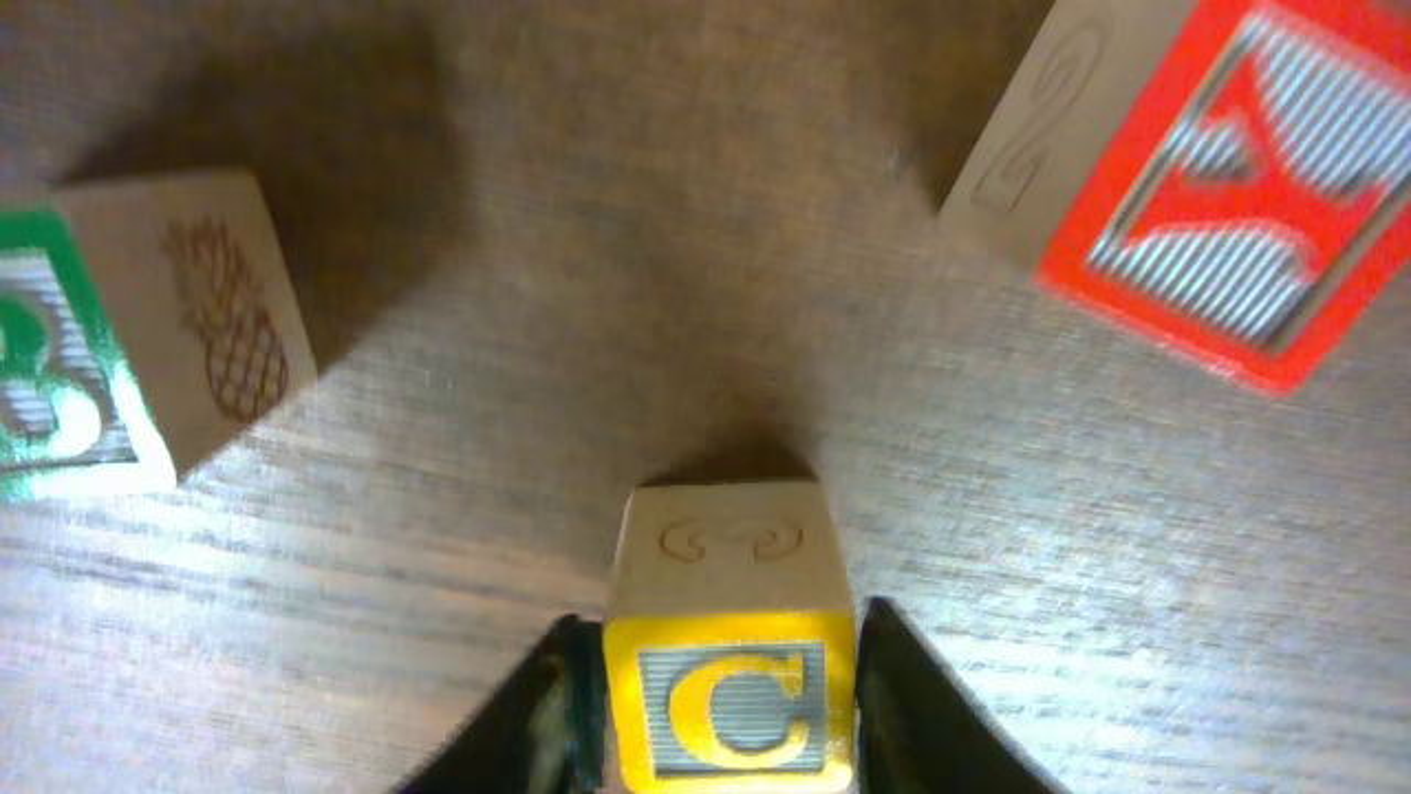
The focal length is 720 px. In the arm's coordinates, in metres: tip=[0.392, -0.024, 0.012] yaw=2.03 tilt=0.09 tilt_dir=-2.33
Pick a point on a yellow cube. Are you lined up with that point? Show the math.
Yellow cube: at (728, 638)
Where the gripper would land: (699, 651)
Gap right in the image ≈ 0.003 m
Gap up in the image ≈ 0.011 m
Image right, in the arm's axes = (cos(yaw), sin(yaw)) = (cos(2.03), sin(2.03)) = (-0.443, 0.896)
Image up, in the arm's axes = (-sin(yaw), cos(yaw)) = (-0.896, -0.443)
Move = gap right * image right + gap up * image up = 0.003 * (-0.443, 0.896) + 0.011 * (-0.896, -0.443) = (-0.011, -0.002) m
New position = tip + move = (0.392, -0.024) + (-0.011, -0.002) = (0.381, -0.026) m
Length of the move = sqrt((-0.011)^2 + (-0.002)^2) = 0.011 m
Lined up (within 0.02 m)? 0.011 < 0.02, so yes
